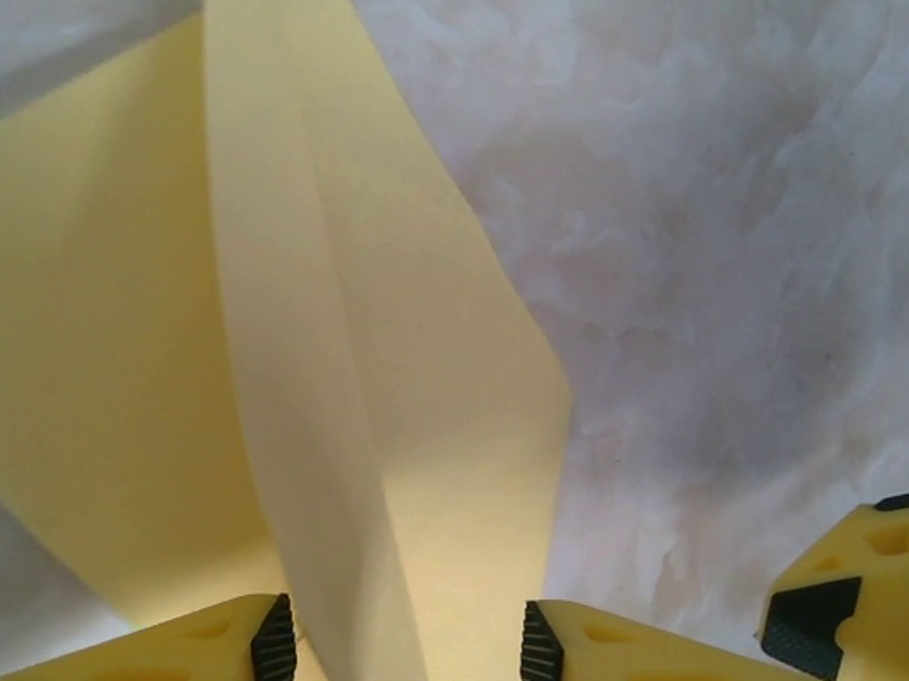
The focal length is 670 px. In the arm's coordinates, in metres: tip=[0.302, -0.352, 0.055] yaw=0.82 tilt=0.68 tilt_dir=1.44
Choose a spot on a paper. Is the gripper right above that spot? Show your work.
Paper: at (432, 415)
Spot straight below the gripper: (297, 554)
Gap right in the picture ~ 0.030 m
Gap up in the picture ~ 0.025 m
Picture right, in the arm's axes = (cos(yaw), sin(yaw)) = (cos(0.82), sin(0.82)) = (0.682, 0.731)
Picture up, in the arm's axes = (-sin(yaw), cos(yaw)) = (-0.731, 0.682)
Move = gap right * picture right + gap up * picture up = 0.030 * (0.682, 0.731) + 0.025 * (-0.731, 0.682) = (0.002, 0.039) m
Goal = tip + move = (0.302, -0.352) + (0.002, 0.039) = (0.304, -0.313) m
Length of the move = sqrt(0.002**2 + 0.039**2) = 0.039 m
Lined up (within 0.02 m)? 0.039 >= 0.02, so no
